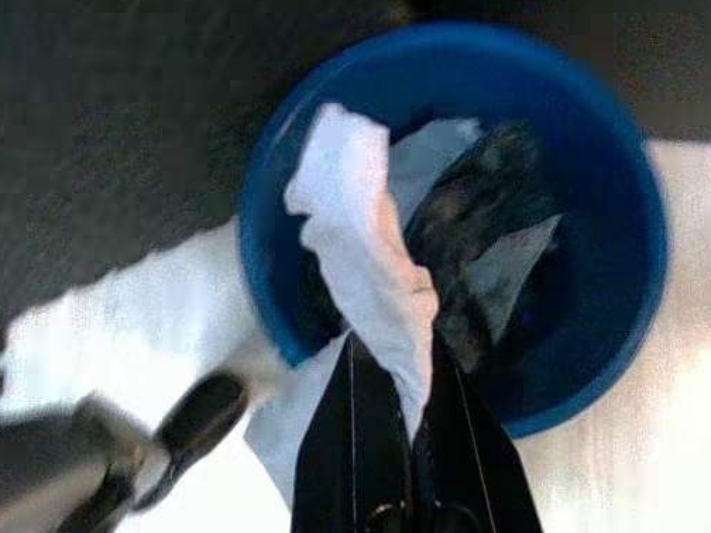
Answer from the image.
Q1. Depth to the point at (272, 329), please. (Unit: meters)
A1. 0.365 m.

Q2. Which has the larger distance to the camera, the point at (195, 413) or the point at (59, 327)?
A2. The point at (59, 327).

Q3. I want the depth gap: how far behind the point at (500, 172) is the point at (209, 333) (meters)?
A3. 0.178 m.

Q4. How far does the camera sit from the point at (600, 530) (meters)?
A4. 0.581 m.

Q5. Report the depth value at the point at (518, 198). (Unit: meters)
A5. 0.448 m.

Q6. Estimate how far the point at (59, 327) lies from the point at (272, 329) in the physical scene. (Unit: meters)
A6. 0.388 m.

